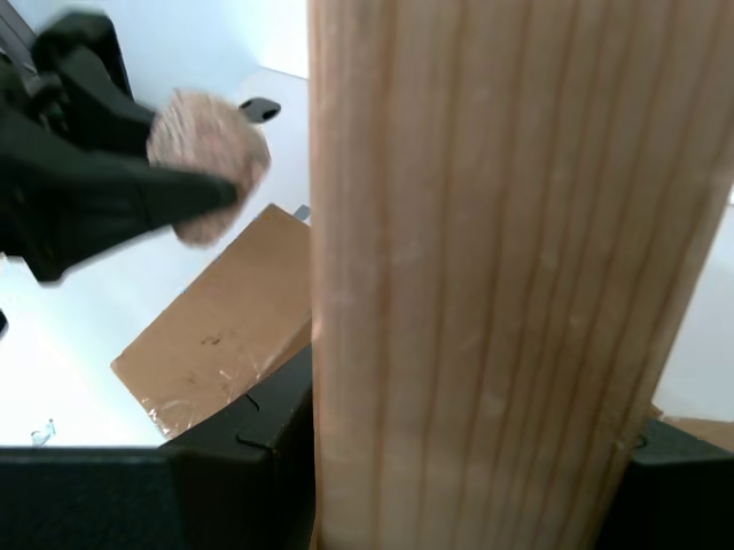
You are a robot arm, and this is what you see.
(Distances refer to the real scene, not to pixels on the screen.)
How far is the spot at (196, 79) from the spot at (134, 374)?
Between the spot at (196, 79) and the spot at (134, 374), the distance is 0.95 m.
Give an estimate of the distance between the spot at (38, 339) and the spot at (56, 376).
Between the spot at (38, 339) and the spot at (56, 376), the distance is 0.08 m.
Which is further into the scene, the spot at (213, 315) or the spot at (56, 376)?
Looking at the spot at (213, 315) and the spot at (56, 376), the one further back is the spot at (56, 376).
